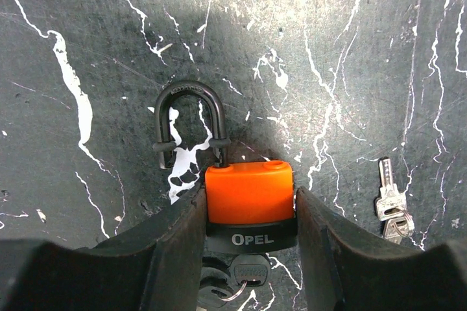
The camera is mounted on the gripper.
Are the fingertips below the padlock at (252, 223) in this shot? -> no
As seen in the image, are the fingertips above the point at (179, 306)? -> yes
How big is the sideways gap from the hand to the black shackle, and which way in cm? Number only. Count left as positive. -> 3.2
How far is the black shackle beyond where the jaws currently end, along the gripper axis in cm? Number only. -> 2.3
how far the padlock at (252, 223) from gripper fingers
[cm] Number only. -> 2.2
